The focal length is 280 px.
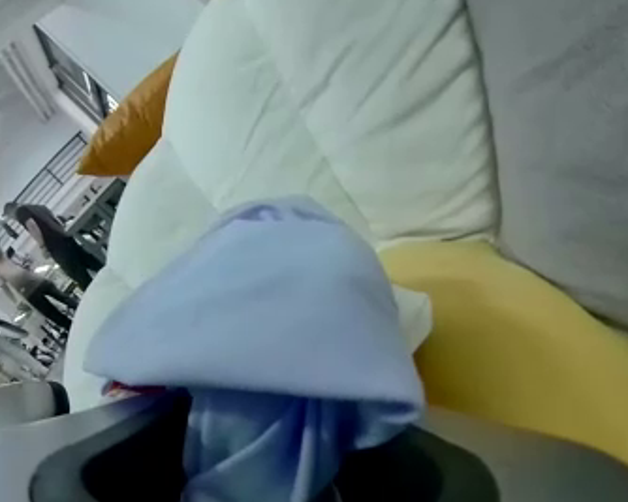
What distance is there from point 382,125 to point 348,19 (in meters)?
0.077

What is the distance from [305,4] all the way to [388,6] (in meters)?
0.072

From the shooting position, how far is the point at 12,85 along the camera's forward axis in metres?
2.754

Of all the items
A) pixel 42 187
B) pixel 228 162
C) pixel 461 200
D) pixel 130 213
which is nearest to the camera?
pixel 461 200

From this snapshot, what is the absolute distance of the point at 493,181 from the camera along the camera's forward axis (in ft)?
0.595

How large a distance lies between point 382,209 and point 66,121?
6.567 metres

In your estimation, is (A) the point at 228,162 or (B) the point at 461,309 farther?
(A) the point at 228,162

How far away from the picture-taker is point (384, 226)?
255 millimetres

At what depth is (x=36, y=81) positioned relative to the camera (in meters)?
3.115

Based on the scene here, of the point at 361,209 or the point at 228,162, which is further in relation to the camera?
the point at 228,162

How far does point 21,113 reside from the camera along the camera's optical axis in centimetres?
311.7

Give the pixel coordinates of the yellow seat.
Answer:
(531, 348)

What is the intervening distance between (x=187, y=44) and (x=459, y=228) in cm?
41.9

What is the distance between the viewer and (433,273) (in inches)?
7.82

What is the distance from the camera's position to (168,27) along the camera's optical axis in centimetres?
141.9

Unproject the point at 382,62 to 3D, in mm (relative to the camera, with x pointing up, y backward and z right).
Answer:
(122, -167, 49)

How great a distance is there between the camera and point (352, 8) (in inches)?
6.20

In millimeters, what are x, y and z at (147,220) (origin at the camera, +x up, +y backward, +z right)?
(46, -372, -247)
